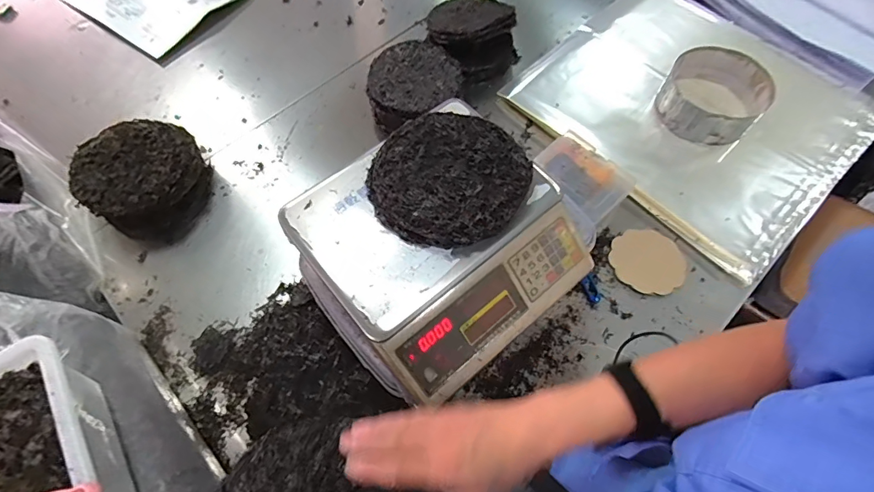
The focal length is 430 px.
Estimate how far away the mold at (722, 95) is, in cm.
95.0
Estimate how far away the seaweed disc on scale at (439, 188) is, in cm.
57.9
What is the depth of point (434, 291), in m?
0.552
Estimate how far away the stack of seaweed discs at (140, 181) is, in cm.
88.8
